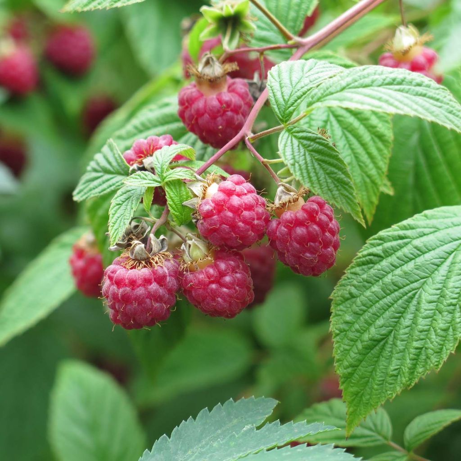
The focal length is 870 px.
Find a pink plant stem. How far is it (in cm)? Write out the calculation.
Location: (261, 160)
Edges: (245, 138), (279, 182)
Apparent span = sqrt((279 - 245)^2 + (182 - 138)^2) = 56 px
True span: about 1.4 cm
Distance = focal length * true span / apparent span = 870 * 1.4 / 56 = 21.8 cm
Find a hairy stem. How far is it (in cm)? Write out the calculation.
Location: (157, 225)
Edges: (146, 249), (168, 205)
Apparent span = sqrt((168 - 146)^2 + (249 - 205)^2) = 49 px
True span: about 1.2 cm
Distance = focal length * true span / apparent span = 870 * 1.2 / 49 = 21.3 cm
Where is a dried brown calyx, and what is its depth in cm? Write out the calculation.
Location: (146, 253)
Edges: (123, 261), (167, 246)
Apparent span = sqrt((167 - 123)^2 + (261 - 246)^2) = 46 px
True span: about 1.2 cm
Distance = focal length * true span / apparent span = 870 * 1.2 / 46 = 22.7 cm
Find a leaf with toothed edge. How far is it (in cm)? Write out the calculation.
Location: (319, 168)
Edges: (285, 130), (364, 225)
Apparent span = sqrt((364 - 285)^2 + (225 - 130)^2) = 124 px
True span: about 3.1 cm
Distance = focal length * true span / apparent span = 870 * 3.1 / 124 = 21.8 cm
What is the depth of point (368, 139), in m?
0.245
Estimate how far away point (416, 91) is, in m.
0.212
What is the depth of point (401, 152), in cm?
28.0
